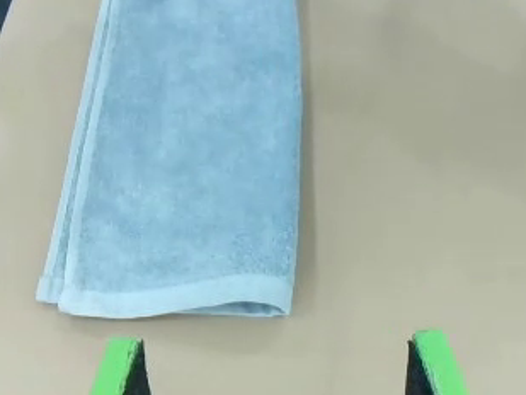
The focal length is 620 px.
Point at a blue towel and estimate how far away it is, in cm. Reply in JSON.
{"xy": [179, 200], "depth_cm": 43.2}
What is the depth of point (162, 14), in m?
0.514
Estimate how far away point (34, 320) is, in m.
0.397
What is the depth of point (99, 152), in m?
0.455
